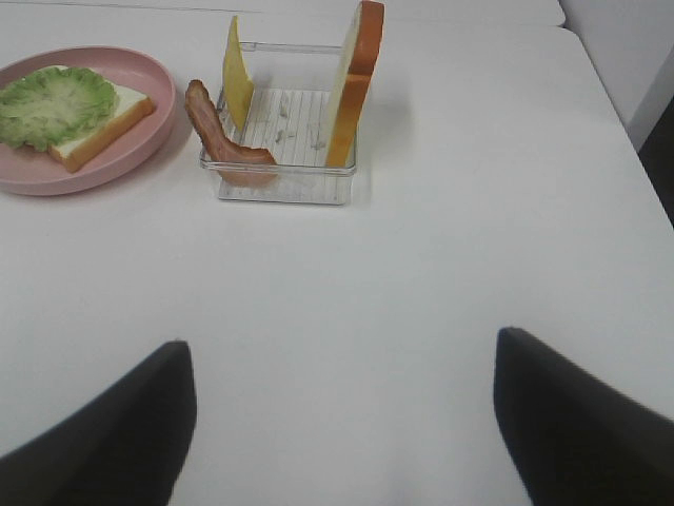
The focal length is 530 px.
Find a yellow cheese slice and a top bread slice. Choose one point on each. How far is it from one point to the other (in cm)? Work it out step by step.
Yellow cheese slice: pixel (239, 86), depth ~ 53.8 cm
Top bread slice: pixel (134, 105), depth ~ 51.9 cm
Offset in the image plane ~ 10.2 cm
Depth offset = 53.8 - 51.9 = 1.9 cm
Straight-line distance = sqrt(offset in the image plane**2 + depth offset**2) = sqrt(10.2**2 + 1.9**2) = 10.4 cm
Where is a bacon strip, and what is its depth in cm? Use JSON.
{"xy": [202, 113], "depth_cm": 43.9}
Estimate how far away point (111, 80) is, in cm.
57.4
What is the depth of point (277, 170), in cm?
44.2
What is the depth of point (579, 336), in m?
0.395
